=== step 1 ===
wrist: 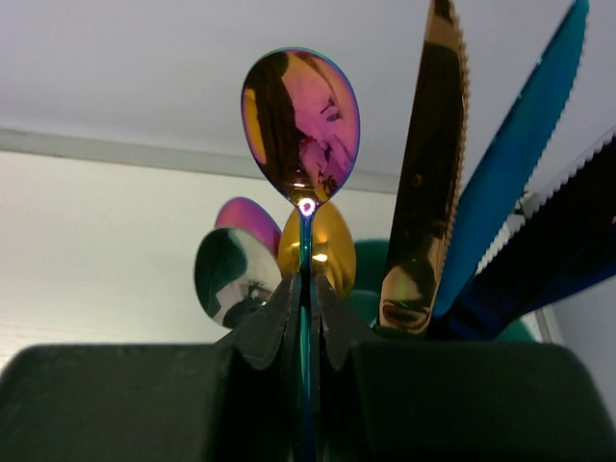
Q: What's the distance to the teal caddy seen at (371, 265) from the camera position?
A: 212 millimeters.
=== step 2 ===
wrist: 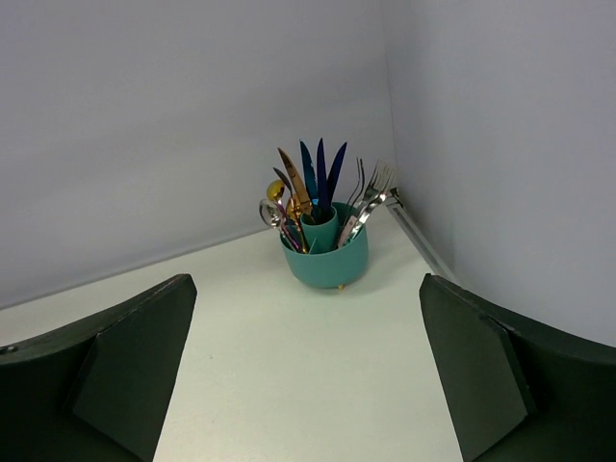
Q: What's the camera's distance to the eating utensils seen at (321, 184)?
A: 633 millimeters.
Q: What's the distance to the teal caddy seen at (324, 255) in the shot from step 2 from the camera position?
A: 593 millimeters.
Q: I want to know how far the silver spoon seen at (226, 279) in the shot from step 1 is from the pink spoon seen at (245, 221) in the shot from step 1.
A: 26 millimeters.
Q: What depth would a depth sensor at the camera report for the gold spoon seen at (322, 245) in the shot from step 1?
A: 146 millimeters.
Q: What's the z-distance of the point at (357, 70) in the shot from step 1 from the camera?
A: 276 millimeters.
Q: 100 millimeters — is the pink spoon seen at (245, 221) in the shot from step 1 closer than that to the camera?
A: No.
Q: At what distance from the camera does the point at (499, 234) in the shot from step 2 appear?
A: 502 millimeters.
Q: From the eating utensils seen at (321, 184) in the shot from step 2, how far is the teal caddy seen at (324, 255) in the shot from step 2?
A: 122 millimeters.
